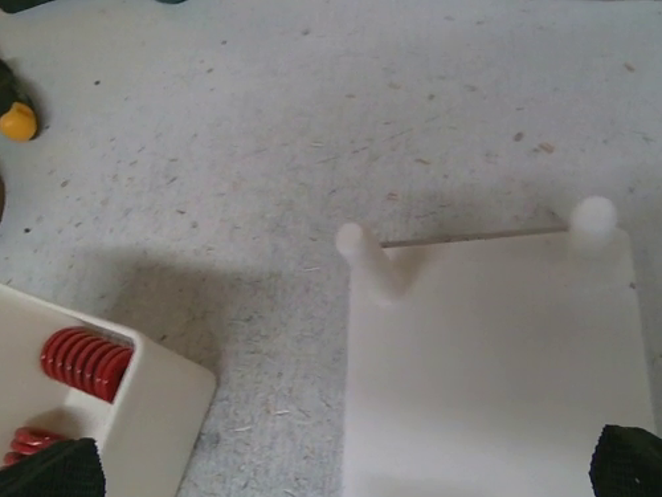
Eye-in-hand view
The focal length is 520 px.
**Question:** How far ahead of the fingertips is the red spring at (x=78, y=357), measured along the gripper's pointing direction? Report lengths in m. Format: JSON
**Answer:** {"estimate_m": 0.146}

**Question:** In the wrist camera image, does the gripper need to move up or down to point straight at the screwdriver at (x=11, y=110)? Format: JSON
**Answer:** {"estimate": "up"}

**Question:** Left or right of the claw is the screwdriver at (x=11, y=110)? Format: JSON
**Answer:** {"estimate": "left"}

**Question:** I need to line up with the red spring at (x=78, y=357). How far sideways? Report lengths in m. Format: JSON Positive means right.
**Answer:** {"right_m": -0.135}

